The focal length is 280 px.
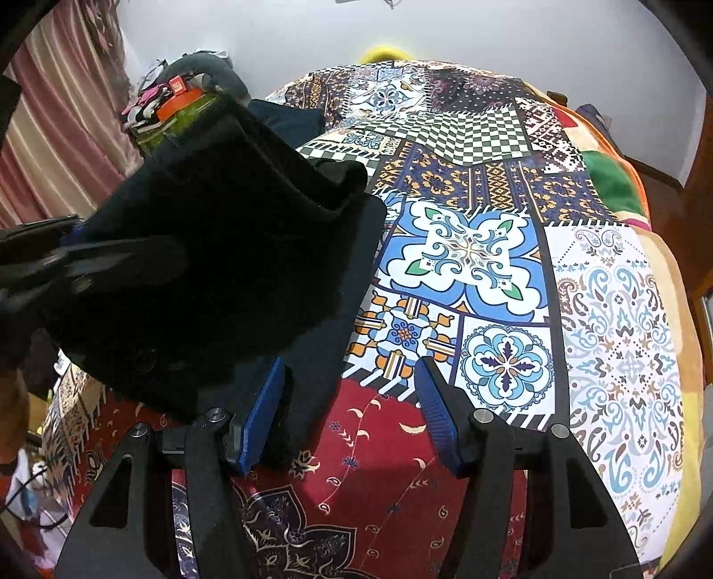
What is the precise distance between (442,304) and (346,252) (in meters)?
0.072

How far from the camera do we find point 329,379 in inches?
4.98

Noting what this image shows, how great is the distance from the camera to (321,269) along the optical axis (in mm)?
164

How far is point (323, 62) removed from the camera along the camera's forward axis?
3.555 feet

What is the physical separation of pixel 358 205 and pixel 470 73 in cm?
59.2

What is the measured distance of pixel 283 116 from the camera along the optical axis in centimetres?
47.8

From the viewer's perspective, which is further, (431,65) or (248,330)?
(431,65)

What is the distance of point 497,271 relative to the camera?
0.192 m

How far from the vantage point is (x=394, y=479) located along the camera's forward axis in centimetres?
9.9

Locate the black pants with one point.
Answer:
(214, 267)

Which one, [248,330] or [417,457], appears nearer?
[417,457]

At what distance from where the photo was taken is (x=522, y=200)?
233 mm

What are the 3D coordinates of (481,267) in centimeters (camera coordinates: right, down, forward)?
(10.4, -2.2, 19.7)

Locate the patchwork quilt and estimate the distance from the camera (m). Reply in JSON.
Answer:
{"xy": [468, 250], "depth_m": 0.210}

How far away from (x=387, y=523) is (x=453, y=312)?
131 millimetres

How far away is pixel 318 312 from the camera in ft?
0.490

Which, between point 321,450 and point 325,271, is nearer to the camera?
point 321,450

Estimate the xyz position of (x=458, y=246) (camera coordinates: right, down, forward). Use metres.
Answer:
(0.090, -0.039, 0.211)

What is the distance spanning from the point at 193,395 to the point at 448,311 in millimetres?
159
